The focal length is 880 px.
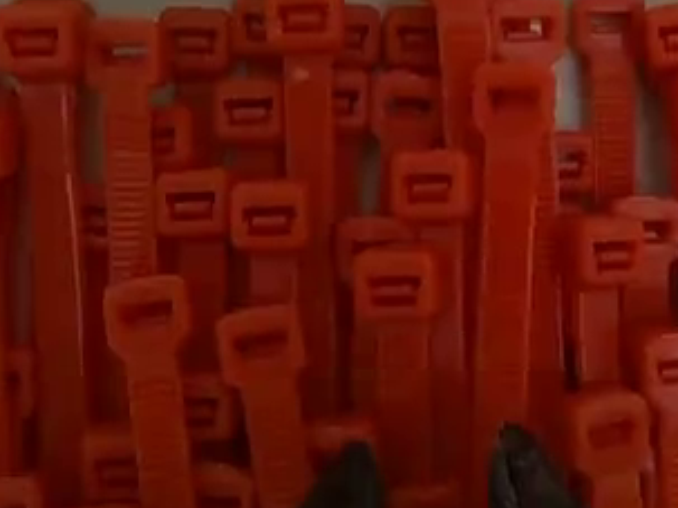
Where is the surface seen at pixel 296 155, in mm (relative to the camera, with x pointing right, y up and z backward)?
(-5, 12, -105)

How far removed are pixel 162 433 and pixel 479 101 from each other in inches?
2.03

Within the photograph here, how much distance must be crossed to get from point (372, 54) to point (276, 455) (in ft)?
0.159

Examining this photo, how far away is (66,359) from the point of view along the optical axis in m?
0.105

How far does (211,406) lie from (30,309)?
0.079ft

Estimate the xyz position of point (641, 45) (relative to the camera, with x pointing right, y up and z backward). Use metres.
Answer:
(0.039, 0.027, -0.108)

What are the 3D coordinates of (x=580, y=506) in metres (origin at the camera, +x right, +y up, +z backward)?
(0.020, -0.021, -0.074)

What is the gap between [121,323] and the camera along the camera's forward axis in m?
0.103

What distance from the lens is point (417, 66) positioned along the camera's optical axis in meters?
0.107

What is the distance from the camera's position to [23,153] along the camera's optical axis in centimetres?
10.7

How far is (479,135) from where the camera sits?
0.329ft

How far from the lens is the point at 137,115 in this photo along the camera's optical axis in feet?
0.345

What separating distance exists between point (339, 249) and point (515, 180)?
22 mm

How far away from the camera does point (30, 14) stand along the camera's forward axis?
103 mm

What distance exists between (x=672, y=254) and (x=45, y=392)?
7.6 centimetres

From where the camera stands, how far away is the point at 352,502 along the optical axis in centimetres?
8.9

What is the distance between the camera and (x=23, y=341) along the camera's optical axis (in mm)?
107
